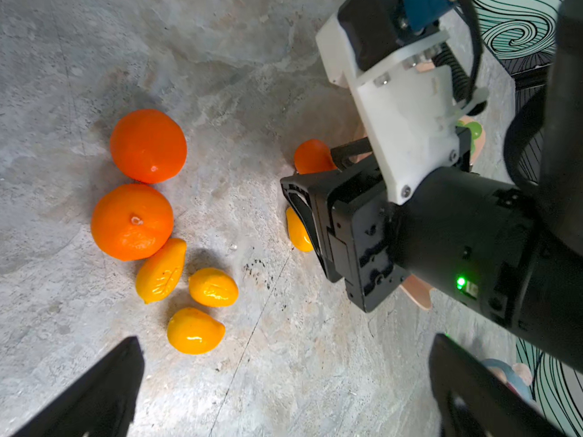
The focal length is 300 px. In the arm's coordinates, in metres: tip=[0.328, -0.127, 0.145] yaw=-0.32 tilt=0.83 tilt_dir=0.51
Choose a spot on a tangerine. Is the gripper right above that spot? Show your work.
Tangerine: at (134, 217)
Going straight down, the gripper lands at: (171, 283)
Gap right in the image ≈ -0.024 m
Gap up in the image ≈ 0.038 m
Image right, in the arm's axes = (cos(yaw), sin(yaw)) = (cos(-0.32), sin(-0.32)) = (0.949, -0.315)
Image up, in the arm's axes = (-sin(yaw), cos(yaw)) = (0.315, 0.949)
Move = gap right * image right + gap up * image up = -0.024 * (0.949, -0.315) + 0.038 * (0.315, 0.949) = (-0.011, 0.044) m
New position = tip + move = (0.328, -0.127) + (-0.011, 0.044) = (0.317, -0.083) m
Distance to move = sqrt((-0.011)^2 + 0.044^2) = 0.045 m
Lined up (within 0.02 m)? 0.045 >= 0.02, so no
